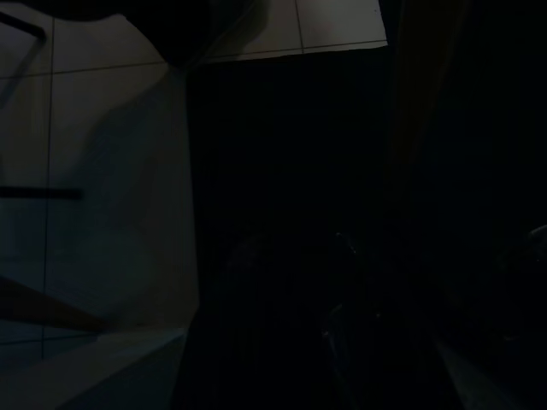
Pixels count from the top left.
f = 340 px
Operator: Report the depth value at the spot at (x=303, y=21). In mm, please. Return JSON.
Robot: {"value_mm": 854}
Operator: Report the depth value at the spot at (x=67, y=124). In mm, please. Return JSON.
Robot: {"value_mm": 813}
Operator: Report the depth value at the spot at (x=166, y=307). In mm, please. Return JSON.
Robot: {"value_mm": 721}
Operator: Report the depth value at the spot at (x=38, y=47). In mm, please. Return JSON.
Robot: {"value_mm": 852}
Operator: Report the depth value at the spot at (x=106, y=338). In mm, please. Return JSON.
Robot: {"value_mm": 660}
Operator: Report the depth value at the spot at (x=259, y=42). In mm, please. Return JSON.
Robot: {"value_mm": 844}
